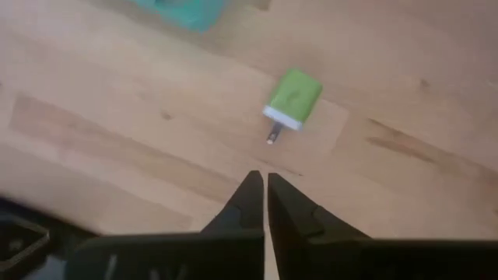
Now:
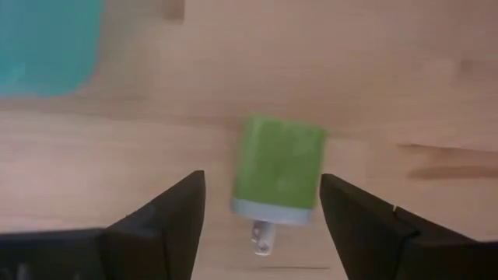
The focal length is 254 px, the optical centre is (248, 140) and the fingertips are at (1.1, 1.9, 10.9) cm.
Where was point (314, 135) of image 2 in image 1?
[316, 86]
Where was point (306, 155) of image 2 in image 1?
[308, 94]
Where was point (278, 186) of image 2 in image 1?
[289, 104]
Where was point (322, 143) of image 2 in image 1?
[319, 93]
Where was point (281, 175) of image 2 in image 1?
[294, 99]
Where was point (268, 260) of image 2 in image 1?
[270, 154]
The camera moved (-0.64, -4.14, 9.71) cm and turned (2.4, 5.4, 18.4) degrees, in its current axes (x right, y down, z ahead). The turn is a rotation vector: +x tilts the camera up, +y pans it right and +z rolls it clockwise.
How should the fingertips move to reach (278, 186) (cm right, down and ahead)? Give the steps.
In image 1: (289, 104)
Lens distortion: small
Without the rotation = (289, 104) rotated by (-2.4, -5.4, -18.4) degrees = (253, 108)
Shift in y = 108 - 186 = -78 px
Pixels from centre = 108 - 140 = -32 px
Depth = (focal length · move down - pixels from centre · move ahead) / shift = (254 · (-4.14) - (-32) · 9.71) / (-78) = (-1051.56 - (-310.72)) / (-78) = -740.84 / (-78) = 9.5 cm
Right of the camera = (x - centre x) · depth / focal length = (278 - 248) · 9.5 / 254 = 1.1 cm
Down from the camera = (y - centre y) · depth / focal length = (186 - 140) · 9.5 / 254 = 1.7 cm
Offset = (right, down, depth) - fingertips = (1.1, 1.7, 9.5) - (1.1, 1.9, 10.9) = (0.0, -0.2, -1.4) cm
Between the fingers? yes
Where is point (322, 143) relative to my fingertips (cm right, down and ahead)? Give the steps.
In image 1: (319, 93)
Lens distortion: small
Without the rotation = (319, 93) rotated by (-2.4, -5.4, -18.4) degrees = (278, 89)
Shift in y = 89 - 143 = -54 px
Pixels from centre = 89 - 140 = -51 px
Depth = (focal length · move down - pixels from centre · move ahead) / shift = (254 · (-4.14) - (-51) · 9.71) / (-54) = (-1051.56 - (-495.21)) / (-54) = -556.35 / (-54) = 10.3 cm
Right of the camera = (x - centre x) · depth / focal length = (322 - 248) · 10.3 / 254 = 3.0 cm
Down from the camera = (y - centre y) · depth / focal length = (143 - 140) · 10.3 / 254 = 0.1 cm
Offset = (right, down, depth) - fingertips = (3.0, 0.1, 10.3) - (1.1, 1.9, 10.9) = (1.9, -1.8, -0.6) cm
Between the fingers? no
